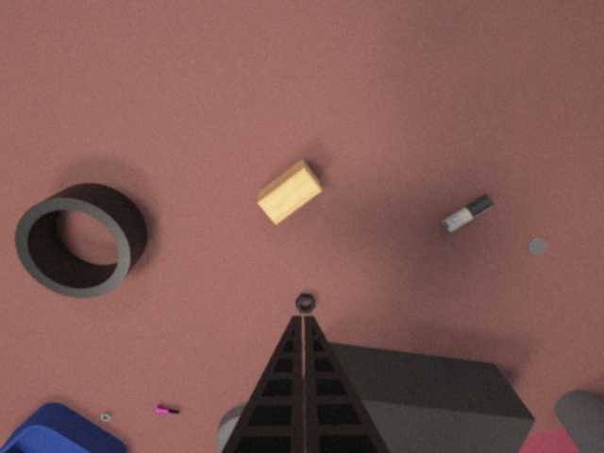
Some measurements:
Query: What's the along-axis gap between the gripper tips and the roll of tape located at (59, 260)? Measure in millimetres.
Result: ~183 mm.
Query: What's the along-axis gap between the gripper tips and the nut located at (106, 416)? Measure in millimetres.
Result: ~203 mm.
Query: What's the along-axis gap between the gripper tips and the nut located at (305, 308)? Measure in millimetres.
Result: ~209 mm.
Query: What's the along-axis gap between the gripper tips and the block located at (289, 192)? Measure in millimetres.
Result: ~174 mm.
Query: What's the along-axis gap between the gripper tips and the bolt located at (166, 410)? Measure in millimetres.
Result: ~201 mm.
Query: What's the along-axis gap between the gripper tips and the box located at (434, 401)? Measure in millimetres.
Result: ~145 mm.
